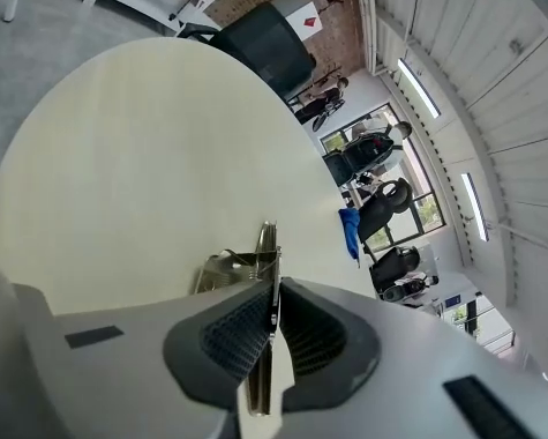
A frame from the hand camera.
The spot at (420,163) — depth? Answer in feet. 10.7
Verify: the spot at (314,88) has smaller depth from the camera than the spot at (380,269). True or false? false
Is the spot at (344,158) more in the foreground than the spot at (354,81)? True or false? true
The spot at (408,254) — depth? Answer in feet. 4.3
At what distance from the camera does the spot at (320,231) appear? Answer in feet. 1.3
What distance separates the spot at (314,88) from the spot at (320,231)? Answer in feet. 13.4
